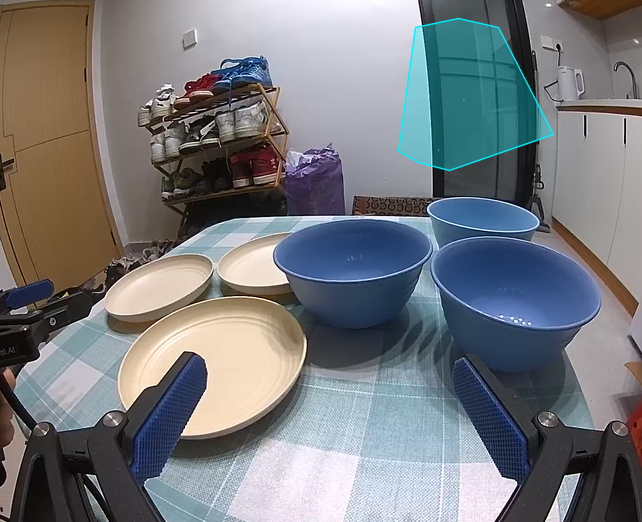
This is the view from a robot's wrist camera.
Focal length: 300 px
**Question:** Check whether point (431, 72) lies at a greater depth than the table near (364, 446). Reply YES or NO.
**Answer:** YES

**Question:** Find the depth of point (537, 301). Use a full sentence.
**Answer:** The z-distance from the camera to point (537, 301) is 10.3 inches.

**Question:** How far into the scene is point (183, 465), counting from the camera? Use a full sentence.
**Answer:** Point (183, 465) lies at roughly 6.7 inches from the camera.

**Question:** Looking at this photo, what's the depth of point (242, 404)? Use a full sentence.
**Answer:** The z-distance from the camera to point (242, 404) is 8.8 inches.

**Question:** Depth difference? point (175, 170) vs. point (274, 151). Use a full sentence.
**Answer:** Along the optical axis, point (175, 170) is offset behind point (274, 151) by 11.4 inches.

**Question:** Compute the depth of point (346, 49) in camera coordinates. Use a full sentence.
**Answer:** From the look of it, point (346, 49) is 42.7 inches from the camera.

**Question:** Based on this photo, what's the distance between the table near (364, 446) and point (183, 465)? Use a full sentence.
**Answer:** The Euclidean distance from the table near (364, 446) to point (183, 465) measures 5.5 inches.

